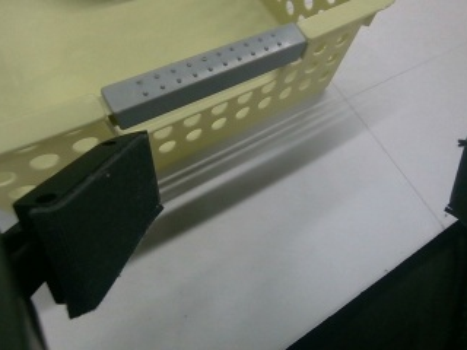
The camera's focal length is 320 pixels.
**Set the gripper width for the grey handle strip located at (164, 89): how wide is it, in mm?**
13 millimetres

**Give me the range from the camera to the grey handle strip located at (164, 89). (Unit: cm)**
10.5 centimetres

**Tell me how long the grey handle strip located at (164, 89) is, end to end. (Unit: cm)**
7.6 centimetres

